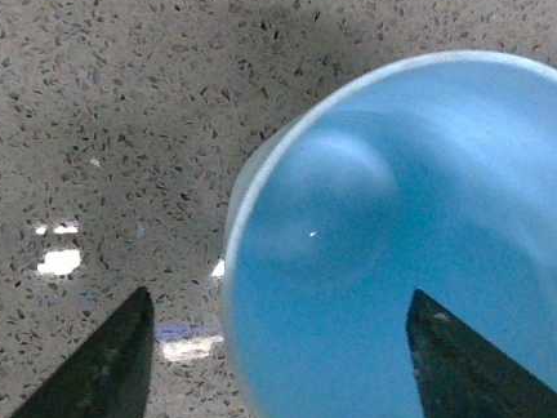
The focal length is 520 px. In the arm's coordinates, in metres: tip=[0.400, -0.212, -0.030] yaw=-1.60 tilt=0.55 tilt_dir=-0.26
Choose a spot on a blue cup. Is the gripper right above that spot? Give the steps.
Blue cup: at (467, 176)
Spot straight below the gripper: (226, 271)
Error right in the image ~ 0.057 m
Error up in the image ~ 0.030 m
Image right, in the arm's axes = (cos(yaw), sin(yaw)) = (cos(-1.60), sin(-1.60)) = (-0.029, -1.000)
Image up, in the arm's axes = (-sin(yaw), cos(yaw)) = (1.000, -0.029)
Move = error right * image right + error up * image up = 0.057 * (-0.029, -1.000) + 0.030 * (1.000, -0.029) = (0.028, -0.058) m
Goal = tip + move = (0.400, -0.212) + (0.028, -0.058) = (0.428, -0.270) m
Length of the move = sqrt(0.028**2 + (-0.058)**2) = 0.064 m
Lined up (within 0.02 m)? 0.064 >= 0.02, so no
